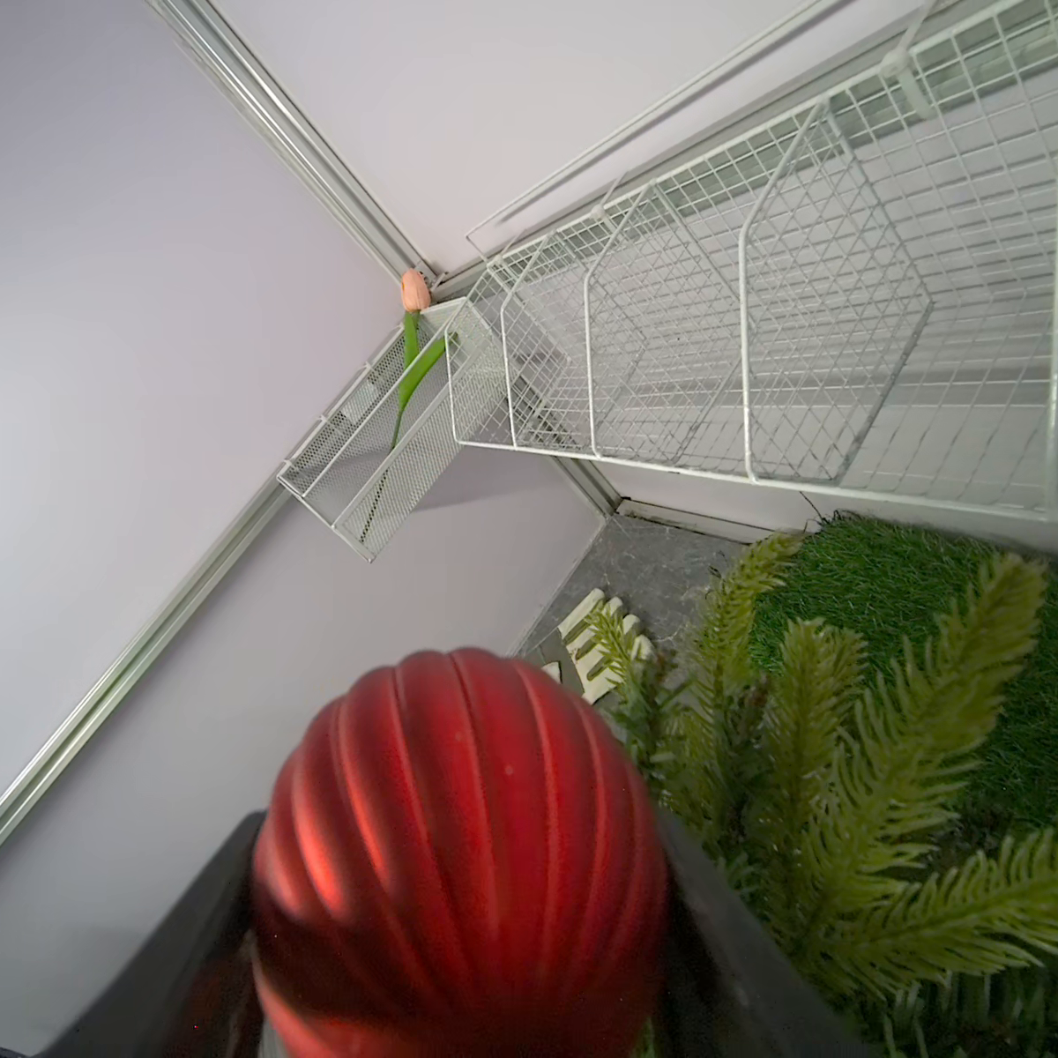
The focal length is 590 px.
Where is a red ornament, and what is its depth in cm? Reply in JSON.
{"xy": [459, 875], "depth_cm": 6.4}
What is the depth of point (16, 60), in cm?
59.0
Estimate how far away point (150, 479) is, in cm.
67.2
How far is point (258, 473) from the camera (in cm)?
71.3
